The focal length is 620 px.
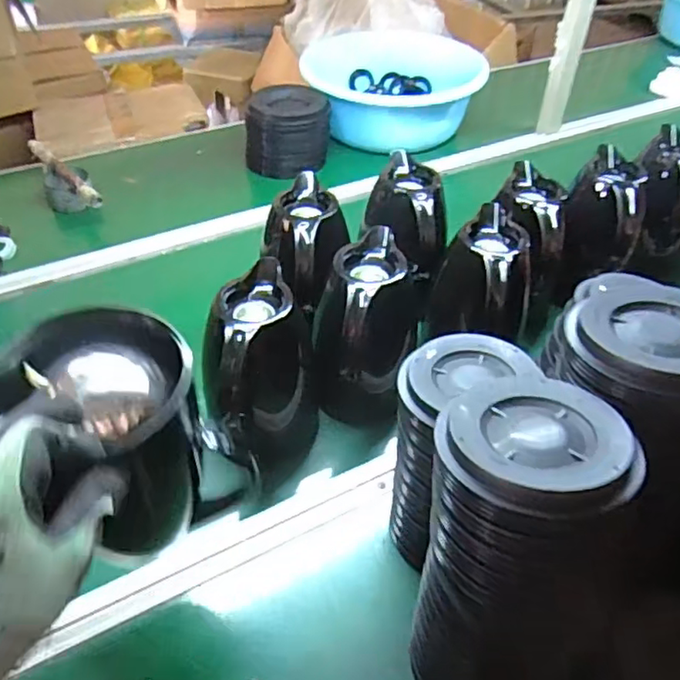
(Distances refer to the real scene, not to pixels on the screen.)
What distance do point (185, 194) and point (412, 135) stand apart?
471 millimetres

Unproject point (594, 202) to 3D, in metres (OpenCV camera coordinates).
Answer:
(0.350, -0.189, 0.849)

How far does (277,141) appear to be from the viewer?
1.191 meters

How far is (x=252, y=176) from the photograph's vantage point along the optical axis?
4.014 ft

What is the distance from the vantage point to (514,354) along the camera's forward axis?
1.762 ft

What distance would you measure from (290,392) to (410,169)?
1.208ft

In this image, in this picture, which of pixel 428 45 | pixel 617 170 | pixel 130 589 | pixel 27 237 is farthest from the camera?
pixel 428 45

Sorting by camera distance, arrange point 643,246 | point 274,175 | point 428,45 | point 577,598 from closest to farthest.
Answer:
point 577,598, point 643,246, point 274,175, point 428,45

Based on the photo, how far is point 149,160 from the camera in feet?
3.792

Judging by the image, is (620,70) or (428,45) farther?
(620,70)

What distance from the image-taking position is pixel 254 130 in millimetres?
1182

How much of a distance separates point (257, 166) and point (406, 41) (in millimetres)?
492

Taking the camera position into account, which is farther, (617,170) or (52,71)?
(52,71)

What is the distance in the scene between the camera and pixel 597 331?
0.431 meters

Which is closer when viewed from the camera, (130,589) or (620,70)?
(130,589)

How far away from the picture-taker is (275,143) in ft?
3.912

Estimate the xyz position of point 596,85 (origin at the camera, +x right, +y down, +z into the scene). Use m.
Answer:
(0.759, -0.752, 1.827)

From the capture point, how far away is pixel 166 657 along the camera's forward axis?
0.557 metres

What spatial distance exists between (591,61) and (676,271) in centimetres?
113.3

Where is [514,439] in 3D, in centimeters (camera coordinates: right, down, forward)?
(10.9, 6.2, 38.6)

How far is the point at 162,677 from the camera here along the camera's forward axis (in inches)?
21.44

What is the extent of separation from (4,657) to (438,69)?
4.621 feet

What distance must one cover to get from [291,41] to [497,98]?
854 mm
